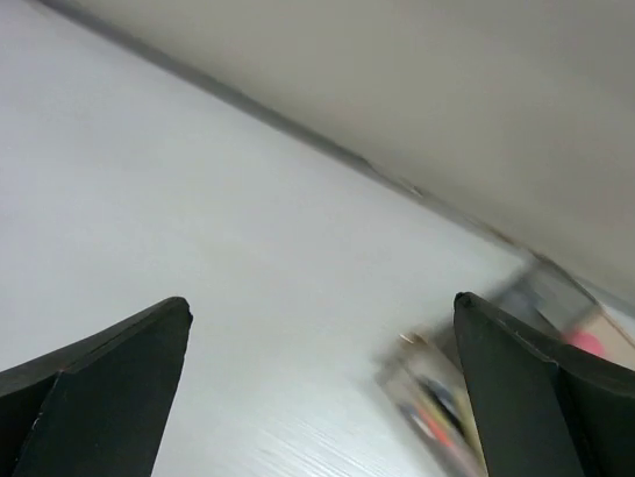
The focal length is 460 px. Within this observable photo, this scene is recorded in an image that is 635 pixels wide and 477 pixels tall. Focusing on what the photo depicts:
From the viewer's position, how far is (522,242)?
0.625m

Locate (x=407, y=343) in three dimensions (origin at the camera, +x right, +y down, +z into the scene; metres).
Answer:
(0.088, 0.102, 0.442)

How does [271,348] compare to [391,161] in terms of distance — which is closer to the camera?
[271,348]

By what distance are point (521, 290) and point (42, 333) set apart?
483mm

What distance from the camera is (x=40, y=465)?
77mm

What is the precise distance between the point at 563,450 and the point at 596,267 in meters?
0.624

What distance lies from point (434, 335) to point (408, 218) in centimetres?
17.0

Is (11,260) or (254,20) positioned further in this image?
(254,20)

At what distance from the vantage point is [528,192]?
0.576m

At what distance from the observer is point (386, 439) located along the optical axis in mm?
409

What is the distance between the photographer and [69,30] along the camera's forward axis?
673mm

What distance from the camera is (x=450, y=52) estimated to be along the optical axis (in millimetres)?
510

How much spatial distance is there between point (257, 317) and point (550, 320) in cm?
34.0

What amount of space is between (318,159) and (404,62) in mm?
166

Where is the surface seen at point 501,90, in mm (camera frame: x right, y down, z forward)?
(209, -168, 511)

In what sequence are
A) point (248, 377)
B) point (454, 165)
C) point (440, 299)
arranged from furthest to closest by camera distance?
point (454, 165) → point (440, 299) → point (248, 377)

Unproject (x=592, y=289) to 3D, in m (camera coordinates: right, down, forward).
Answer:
(0.368, 0.068, 0.595)

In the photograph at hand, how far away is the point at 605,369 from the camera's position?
8.2 cm

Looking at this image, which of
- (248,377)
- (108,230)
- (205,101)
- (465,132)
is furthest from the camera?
(205,101)

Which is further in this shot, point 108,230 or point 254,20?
point 254,20

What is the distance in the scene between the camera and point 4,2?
2.226ft

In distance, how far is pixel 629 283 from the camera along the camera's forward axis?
0.593 meters

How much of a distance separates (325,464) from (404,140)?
1.341 feet
